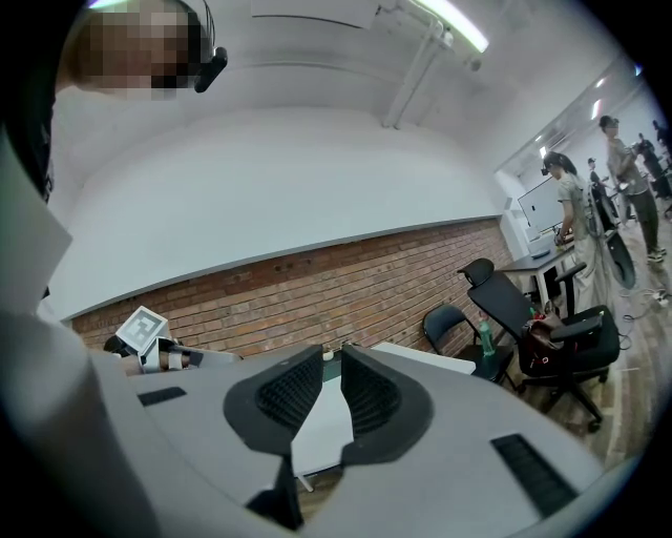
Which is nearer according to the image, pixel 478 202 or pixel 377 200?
pixel 377 200

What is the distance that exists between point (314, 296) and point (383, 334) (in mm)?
521

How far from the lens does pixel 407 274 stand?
1.159 meters

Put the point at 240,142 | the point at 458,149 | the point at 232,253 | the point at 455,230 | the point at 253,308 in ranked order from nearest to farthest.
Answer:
the point at 232,253, the point at 253,308, the point at 240,142, the point at 455,230, the point at 458,149

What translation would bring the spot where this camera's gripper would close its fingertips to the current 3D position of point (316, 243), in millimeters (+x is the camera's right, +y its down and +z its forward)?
(-111, -182, 802)

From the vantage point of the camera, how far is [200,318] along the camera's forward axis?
750mm

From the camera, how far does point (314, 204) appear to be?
96.9cm

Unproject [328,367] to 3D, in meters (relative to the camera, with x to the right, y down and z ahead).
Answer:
(-0.042, 0.485, 0.681)

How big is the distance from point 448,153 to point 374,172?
1.752 meters

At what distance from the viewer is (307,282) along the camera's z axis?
97.3 cm

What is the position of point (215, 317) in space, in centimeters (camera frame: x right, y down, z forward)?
(-71.3, 30.9, 77.9)

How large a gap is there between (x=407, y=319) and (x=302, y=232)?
92.4cm

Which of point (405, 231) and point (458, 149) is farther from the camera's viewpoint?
point (458, 149)

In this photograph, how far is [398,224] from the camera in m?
1.090

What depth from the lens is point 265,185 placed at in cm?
92.2

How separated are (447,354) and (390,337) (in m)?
0.611

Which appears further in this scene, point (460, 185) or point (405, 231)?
point (460, 185)

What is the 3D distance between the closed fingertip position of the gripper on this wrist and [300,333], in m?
0.865

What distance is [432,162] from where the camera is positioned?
5.044ft

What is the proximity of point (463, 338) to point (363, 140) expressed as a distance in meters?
2.098

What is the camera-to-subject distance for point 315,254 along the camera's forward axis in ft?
3.395

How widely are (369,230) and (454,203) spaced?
1.171 metres

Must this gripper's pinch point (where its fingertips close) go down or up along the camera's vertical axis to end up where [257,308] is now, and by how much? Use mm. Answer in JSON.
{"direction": "down", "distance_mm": 199}

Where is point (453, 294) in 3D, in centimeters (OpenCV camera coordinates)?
(102.8, 25.9, 121.5)

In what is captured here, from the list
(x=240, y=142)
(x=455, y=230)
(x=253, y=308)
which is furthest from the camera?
(x=455, y=230)

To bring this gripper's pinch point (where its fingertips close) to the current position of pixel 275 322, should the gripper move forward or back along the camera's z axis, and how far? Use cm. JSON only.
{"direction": "forward", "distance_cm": 75.3}

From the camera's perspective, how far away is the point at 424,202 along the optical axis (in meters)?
1.248
